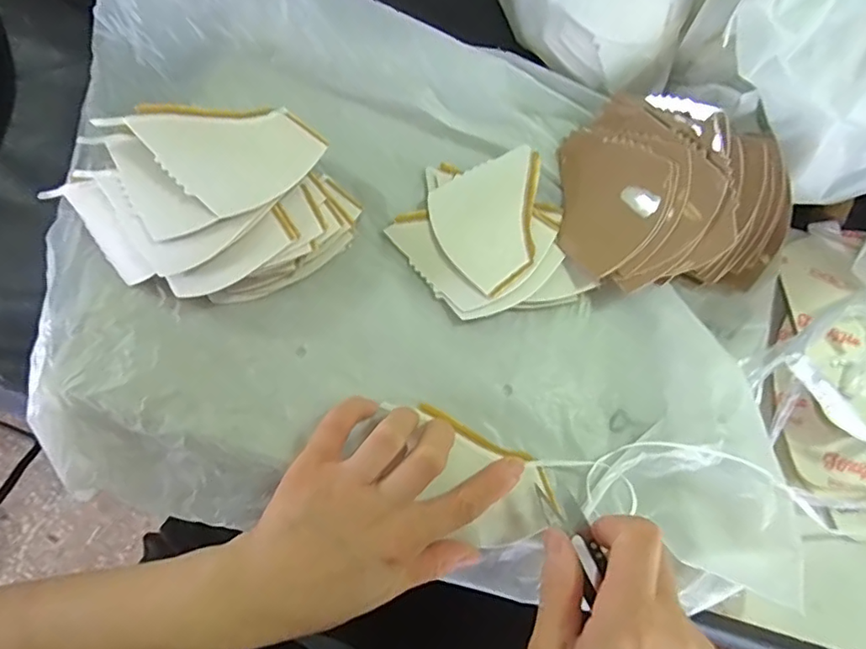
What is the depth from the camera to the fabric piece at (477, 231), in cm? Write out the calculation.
Edges: (492, 158), (491, 297)
Physical span parallel to the image plane: about 8.6 cm
Apparent span = sqrt((492 - 491)^2 + (297 - 158)^2) = 139 px
Focal length: about 550 px
Depth = focal length * physical span / apparent span = 550 * 8.6 / 139 = 34.0 cm
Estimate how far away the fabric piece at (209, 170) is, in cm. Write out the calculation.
Edges: (92, 121), (326, 147)
Physical span parallel to the image plane: about 13.4 cm
Apparent span = sqrt((326 - 92)^2 + (147 - 121)^2) = 235 px
Depth = focal length * physical span / apparent span = 550 * 13.4 / 235 = 31.4 cm
